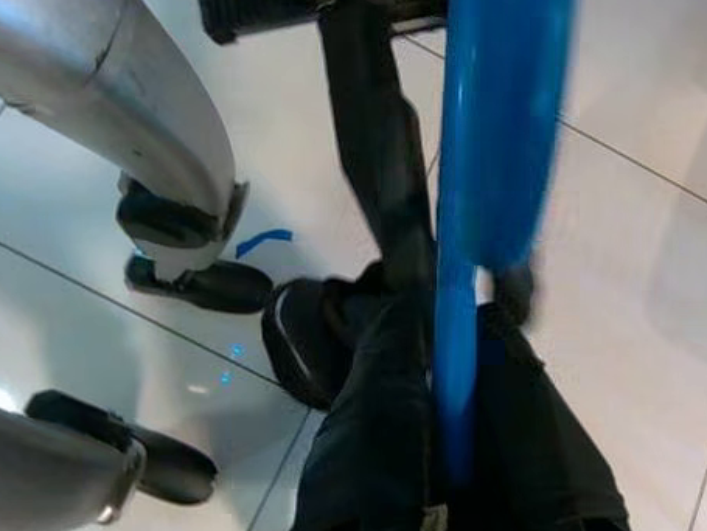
In this picture, how far from the camera is pixel (16, 95) (meters)? Tell me briefly. Close to 0.319 metres.
How far is pixel (588, 311) away from pixel (6, 232) (meters)? Tell me briefly. Around 0.755 metres.
Which of pixel (86, 48) and pixel (6, 232) is at the greater distance from the camera? Tell me briefly. I'd go with pixel (6, 232).
What distance is pixel (588, 311) from the camera at (meters)? Tell me briefly. Somewhere near 0.850 metres.
